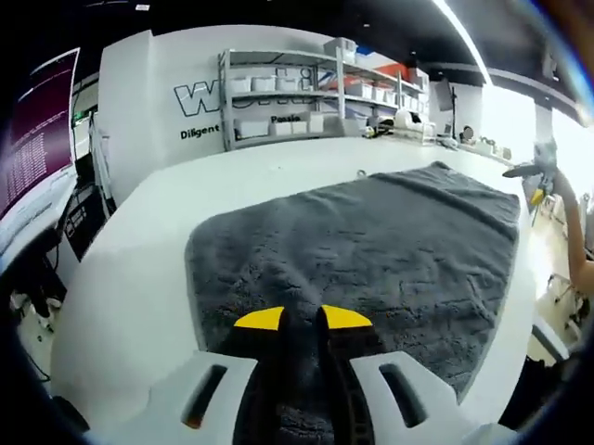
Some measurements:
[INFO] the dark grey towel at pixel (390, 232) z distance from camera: 21.0cm.
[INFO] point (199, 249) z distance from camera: 19.8cm.
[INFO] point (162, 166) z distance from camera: 201.7cm.
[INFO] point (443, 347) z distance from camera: 8.4cm.
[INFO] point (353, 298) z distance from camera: 13.5cm.
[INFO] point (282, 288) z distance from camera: 14.4cm.
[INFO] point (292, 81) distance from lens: 206.1cm.
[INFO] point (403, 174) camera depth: 41.2cm.
